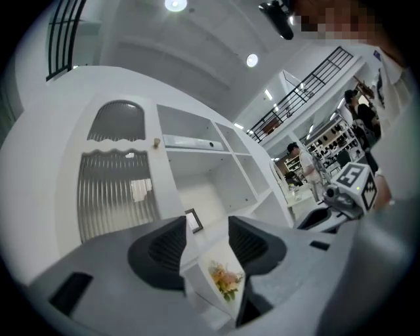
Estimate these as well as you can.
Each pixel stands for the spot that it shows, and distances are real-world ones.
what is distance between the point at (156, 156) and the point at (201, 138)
About 0.54m.
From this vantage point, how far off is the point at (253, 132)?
About 4.50m.
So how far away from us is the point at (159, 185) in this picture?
About 0.23m.
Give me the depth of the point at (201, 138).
About 0.77m.
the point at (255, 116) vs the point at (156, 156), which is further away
The point at (255, 116).
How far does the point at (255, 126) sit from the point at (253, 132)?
About 0.38m.
